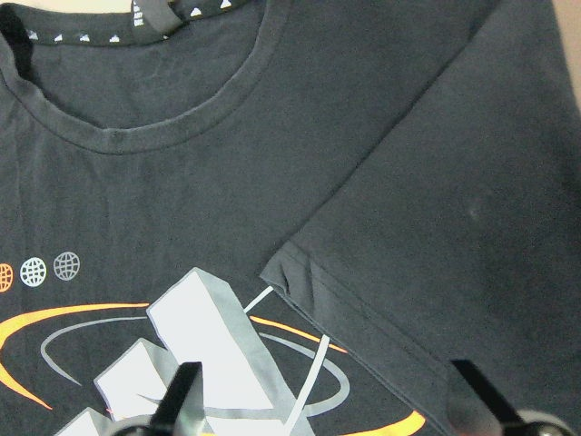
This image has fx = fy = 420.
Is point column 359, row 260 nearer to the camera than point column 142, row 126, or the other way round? point column 359, row 260
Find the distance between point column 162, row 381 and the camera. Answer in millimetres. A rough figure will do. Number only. 234
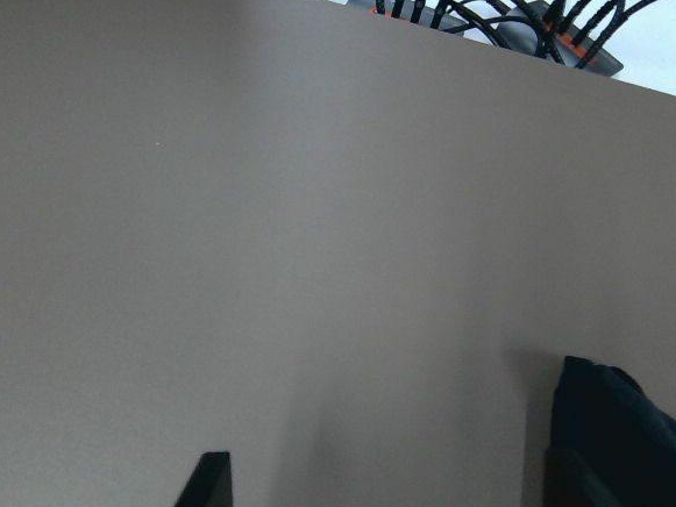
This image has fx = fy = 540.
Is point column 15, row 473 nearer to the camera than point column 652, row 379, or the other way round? point column 15, row 473
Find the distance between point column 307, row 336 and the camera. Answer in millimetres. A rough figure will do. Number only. 247
